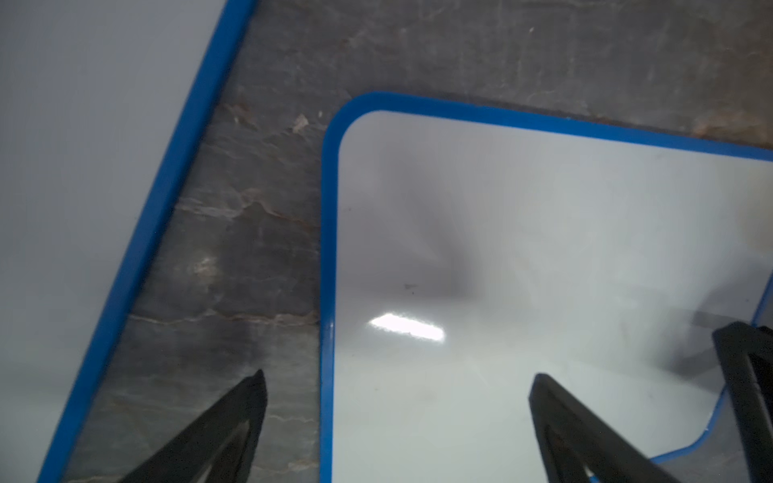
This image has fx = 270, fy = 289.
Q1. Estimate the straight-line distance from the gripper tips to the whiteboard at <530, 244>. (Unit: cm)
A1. 8.7

